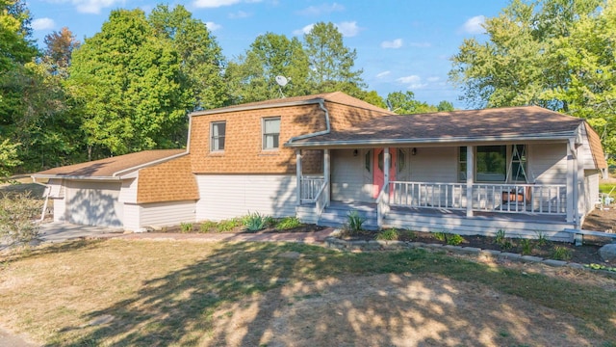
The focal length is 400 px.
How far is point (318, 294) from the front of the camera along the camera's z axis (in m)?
6.21

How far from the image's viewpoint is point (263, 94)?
37.5 metres

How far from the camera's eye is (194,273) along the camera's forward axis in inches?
310

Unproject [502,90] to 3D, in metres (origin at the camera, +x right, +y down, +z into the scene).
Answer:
(12.41, -5.30, 25.25)

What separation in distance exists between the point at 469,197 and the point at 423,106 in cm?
5004

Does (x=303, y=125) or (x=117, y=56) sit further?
(x=117, y=56)

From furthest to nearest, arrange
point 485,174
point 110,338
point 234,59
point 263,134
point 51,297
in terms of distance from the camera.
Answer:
point 234,59, point 263,134, point 485,174, point 51,297, point 110,338

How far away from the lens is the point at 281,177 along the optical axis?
14.4 m

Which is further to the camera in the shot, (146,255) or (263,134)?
(263,134)

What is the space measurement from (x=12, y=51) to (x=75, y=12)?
611 cm

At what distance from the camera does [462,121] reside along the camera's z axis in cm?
1226

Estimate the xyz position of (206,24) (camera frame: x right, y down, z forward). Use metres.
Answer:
(-8.84, -12.95, 34.53)

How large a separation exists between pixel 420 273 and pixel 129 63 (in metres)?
22.7

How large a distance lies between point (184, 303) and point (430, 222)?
22.4 feet

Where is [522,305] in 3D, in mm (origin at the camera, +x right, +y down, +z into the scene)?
(2977, 1826, 5512)

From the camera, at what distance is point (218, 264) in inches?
334

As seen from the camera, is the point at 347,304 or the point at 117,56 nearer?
the point at 347,304

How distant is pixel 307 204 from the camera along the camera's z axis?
1319cm

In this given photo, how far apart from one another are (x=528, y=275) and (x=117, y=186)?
14299 mm

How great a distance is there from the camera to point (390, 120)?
14.5 metres

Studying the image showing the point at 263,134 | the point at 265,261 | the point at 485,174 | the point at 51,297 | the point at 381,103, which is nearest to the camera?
the point at 51,297

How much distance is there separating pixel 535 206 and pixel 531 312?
7148mm

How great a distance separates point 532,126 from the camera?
987cm
